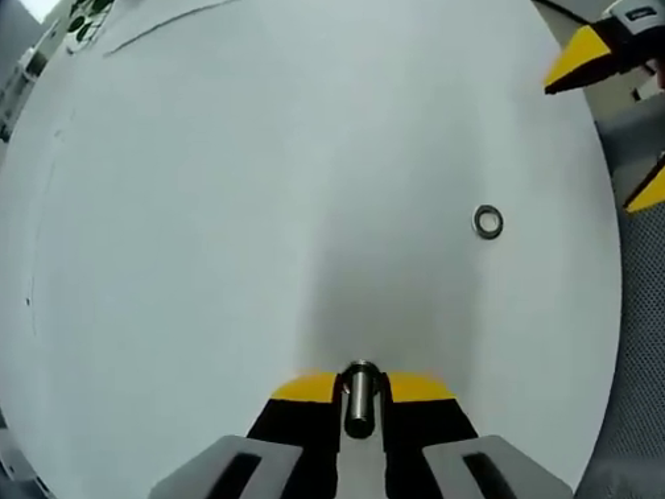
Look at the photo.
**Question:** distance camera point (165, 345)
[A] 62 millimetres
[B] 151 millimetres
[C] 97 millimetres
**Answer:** B

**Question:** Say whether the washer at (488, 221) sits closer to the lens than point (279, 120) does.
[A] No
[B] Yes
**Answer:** B

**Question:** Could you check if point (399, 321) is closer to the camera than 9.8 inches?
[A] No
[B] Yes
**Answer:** B

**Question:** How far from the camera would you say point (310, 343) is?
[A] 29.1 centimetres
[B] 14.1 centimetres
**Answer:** B

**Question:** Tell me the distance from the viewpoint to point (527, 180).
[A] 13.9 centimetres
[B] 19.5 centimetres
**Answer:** A

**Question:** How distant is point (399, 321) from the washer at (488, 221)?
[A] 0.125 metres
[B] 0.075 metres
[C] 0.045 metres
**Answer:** B

